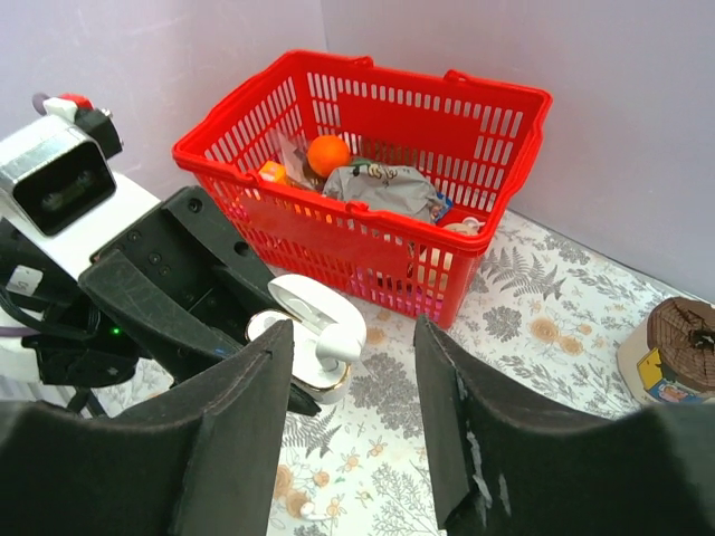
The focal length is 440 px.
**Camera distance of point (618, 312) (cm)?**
65.4 cm.

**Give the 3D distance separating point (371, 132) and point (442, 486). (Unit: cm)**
74.7 cm.

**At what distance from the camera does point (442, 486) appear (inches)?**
3.8 in.

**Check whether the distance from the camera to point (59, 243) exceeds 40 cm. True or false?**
False.

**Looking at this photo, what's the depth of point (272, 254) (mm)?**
724 mm.

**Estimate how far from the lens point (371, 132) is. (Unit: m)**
0.783 m.

